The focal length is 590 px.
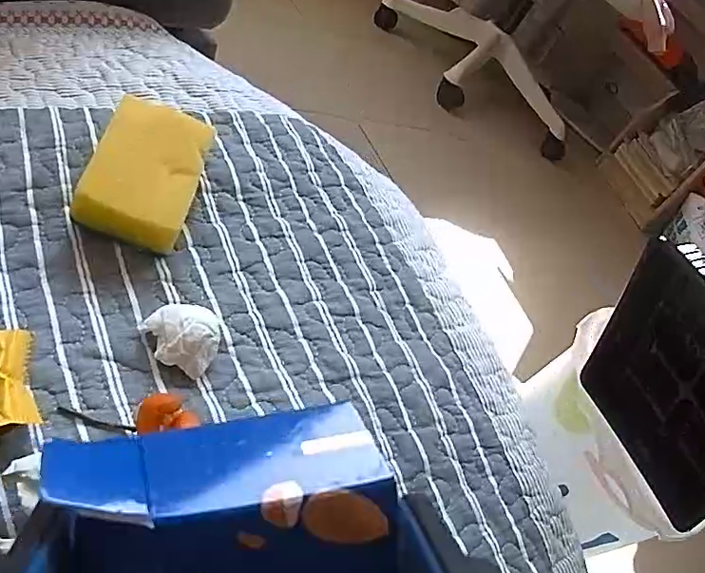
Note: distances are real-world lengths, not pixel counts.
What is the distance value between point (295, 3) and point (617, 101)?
1052 mm

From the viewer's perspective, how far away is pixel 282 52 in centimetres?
101.4

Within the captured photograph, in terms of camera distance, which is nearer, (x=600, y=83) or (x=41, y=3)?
(x=41, y=3)

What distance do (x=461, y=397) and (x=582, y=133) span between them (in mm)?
1414

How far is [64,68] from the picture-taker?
344mm

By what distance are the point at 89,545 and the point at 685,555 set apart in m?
0.993

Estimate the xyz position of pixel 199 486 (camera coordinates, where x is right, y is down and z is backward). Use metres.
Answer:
(-0.026, 0.034, -0.094)

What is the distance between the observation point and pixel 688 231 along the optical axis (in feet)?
4.067

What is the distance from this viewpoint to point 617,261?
3.913 feet

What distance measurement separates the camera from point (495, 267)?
924mm

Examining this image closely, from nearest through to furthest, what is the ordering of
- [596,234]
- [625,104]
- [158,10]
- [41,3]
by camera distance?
[41,3]
[158,10]
[596,234]
[625,104]

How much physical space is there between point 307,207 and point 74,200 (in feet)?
0.494

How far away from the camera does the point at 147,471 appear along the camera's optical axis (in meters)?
0.097

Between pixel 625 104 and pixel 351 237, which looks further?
pixel 625 104

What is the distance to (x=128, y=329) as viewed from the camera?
26.5 centimetres

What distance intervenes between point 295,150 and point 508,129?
101.0 cm

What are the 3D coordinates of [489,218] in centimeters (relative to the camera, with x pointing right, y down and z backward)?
(24.0, -12.1, -100.3)

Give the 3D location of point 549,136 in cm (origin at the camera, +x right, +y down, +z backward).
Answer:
(46.4, -35.1, -128.5)

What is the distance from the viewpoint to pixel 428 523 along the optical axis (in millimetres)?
96

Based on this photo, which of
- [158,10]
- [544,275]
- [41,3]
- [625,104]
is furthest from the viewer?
[625,104]

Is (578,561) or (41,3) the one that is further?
(41,3)

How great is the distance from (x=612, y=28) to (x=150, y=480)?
182.9cm

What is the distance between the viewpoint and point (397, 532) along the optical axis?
3.88 inches
